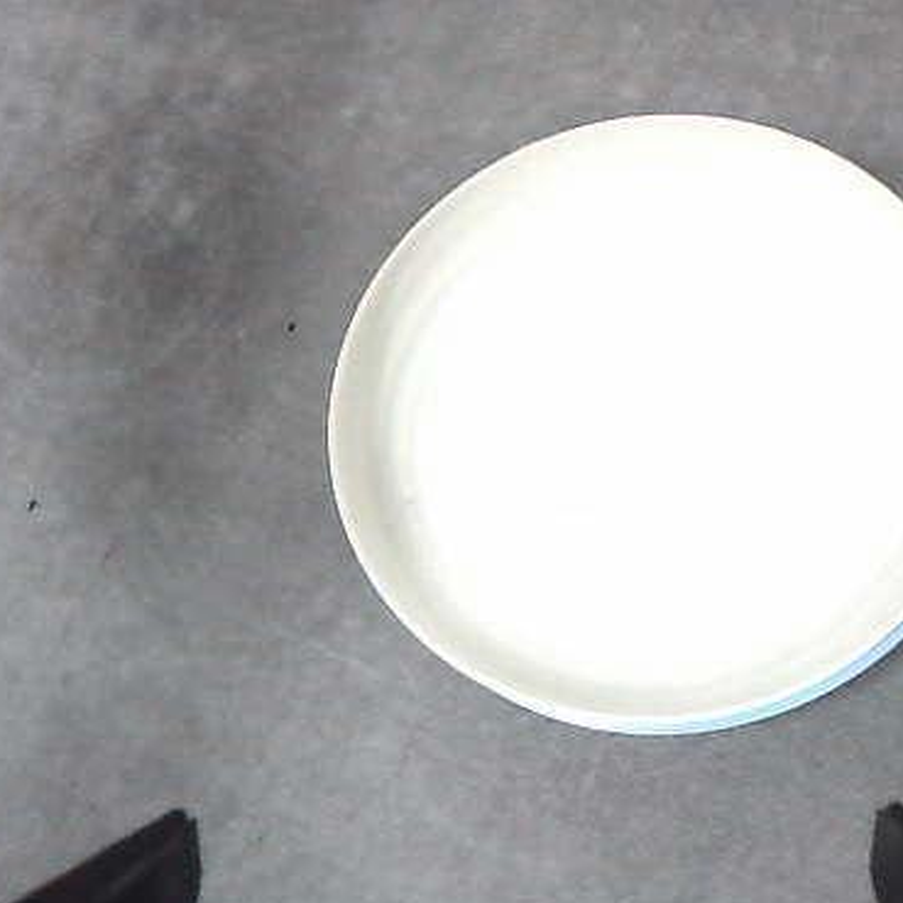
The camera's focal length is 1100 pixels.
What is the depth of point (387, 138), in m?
0.44
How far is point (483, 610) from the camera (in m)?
0.36
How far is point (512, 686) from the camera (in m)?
0.34
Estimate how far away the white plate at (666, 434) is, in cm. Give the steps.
Physical span ≈ 20.2 cm
Edge pixels: (437, 652), (893, 197)
Span in pixels = √((893 - 437)² + (652 - 197)²) = 644 px
Depth = focal length · physical span / span in pixels = 1100 · 20.2 / 644 = 34.5 cm
